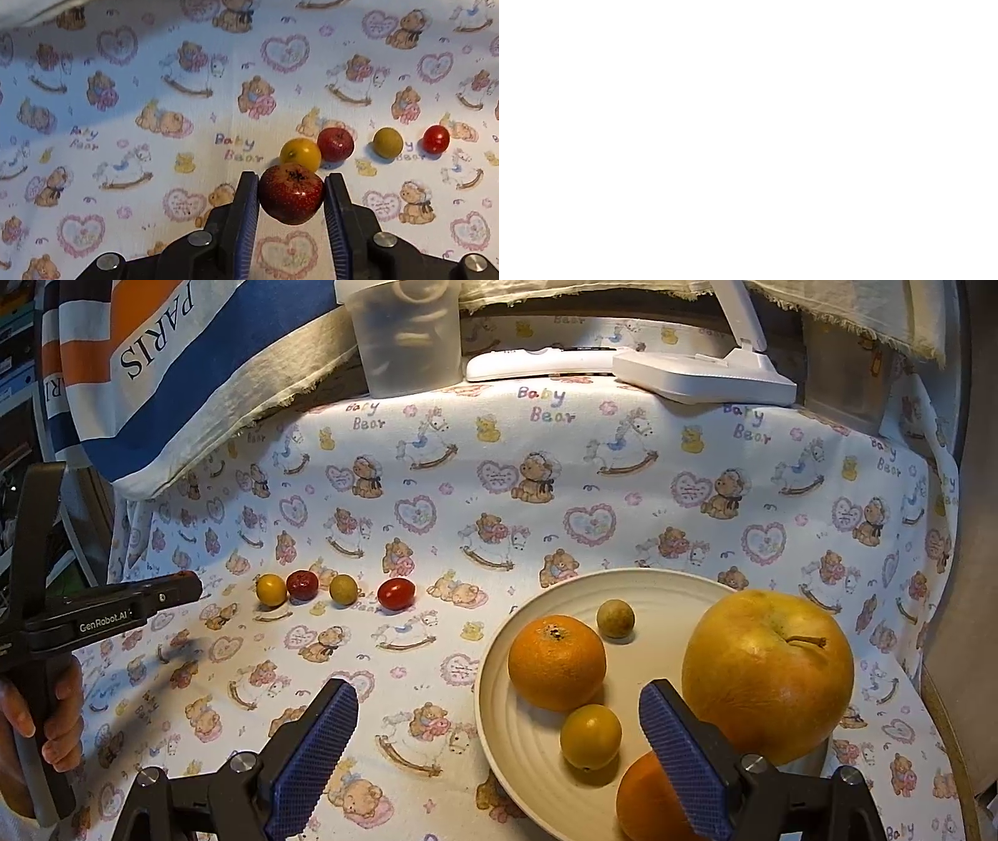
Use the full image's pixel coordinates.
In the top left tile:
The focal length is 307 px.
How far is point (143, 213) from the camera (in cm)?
17.1
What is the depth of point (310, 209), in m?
0.109
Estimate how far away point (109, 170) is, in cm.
19.2
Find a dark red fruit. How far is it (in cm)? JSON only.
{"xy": [290, 199], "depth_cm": 10.7}
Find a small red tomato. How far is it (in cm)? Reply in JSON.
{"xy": [436, 137], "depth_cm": 22.9}
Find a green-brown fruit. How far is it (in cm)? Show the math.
Position in the image: (386, 141)
Edges: (376, 154), (398, 132)
Apparent size = √((398 − 376)² + (154 − 132)²) = 31 px
Actual size ≈ 2.4 cm
Distance = focal length × actual size ÷ apparent size = 307 × 2.4 ÷ 31 = 23.8 cm
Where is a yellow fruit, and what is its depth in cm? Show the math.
Position in the image: (301, 153)
Edges: (281, 148), (321, 157)
Apparent size = √((321 − 281)² + (157 − 148)²) = 41 px
Actual size ≈ 2.7 cm
Distance = focal length × actual size ÷ apparent size = 307 × 2.7 ÷ 41 = 20.2 cm
